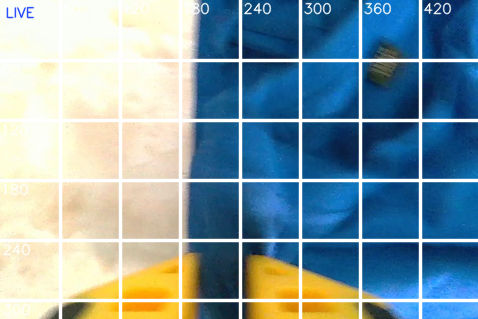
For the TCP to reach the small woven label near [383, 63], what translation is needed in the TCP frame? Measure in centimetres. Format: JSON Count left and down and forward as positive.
{"left_cm": -8.5, "down_cm": -4.5, "forward_cm": 9.9}
